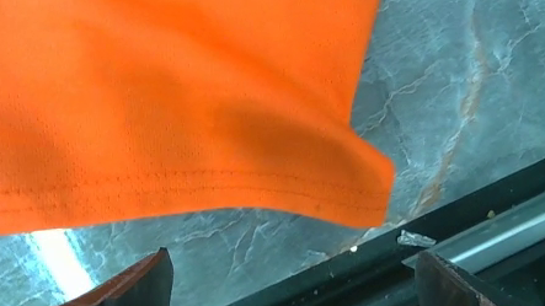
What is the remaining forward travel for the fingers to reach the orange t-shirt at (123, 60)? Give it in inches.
2.0
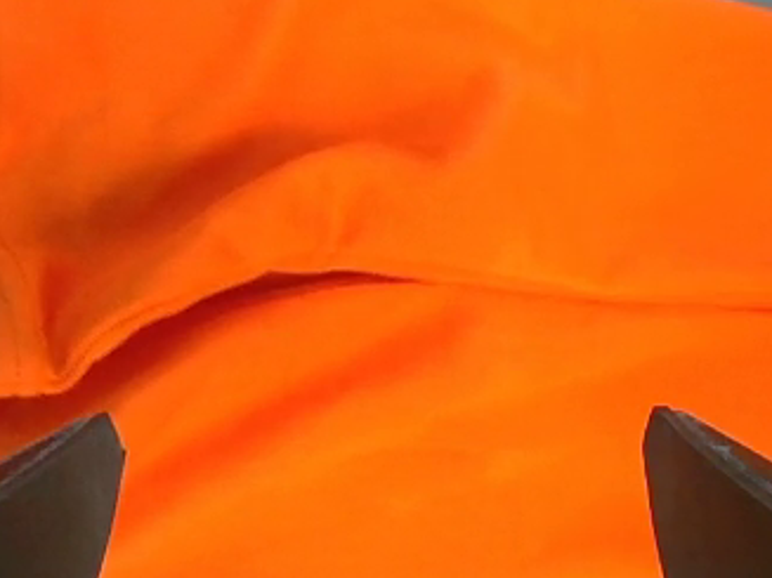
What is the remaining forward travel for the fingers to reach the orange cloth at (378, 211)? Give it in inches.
3.9
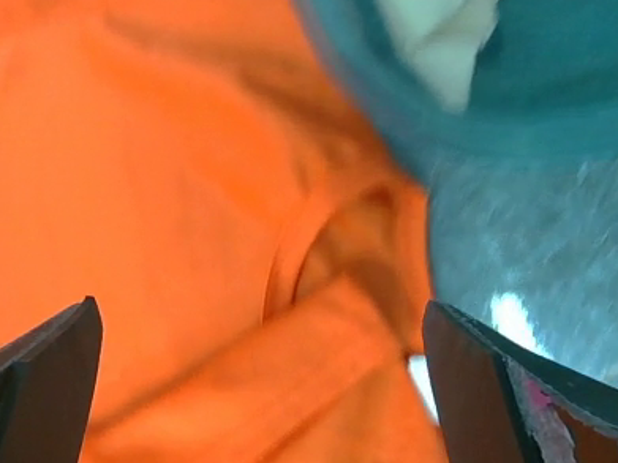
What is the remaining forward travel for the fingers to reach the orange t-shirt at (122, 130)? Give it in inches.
6.0
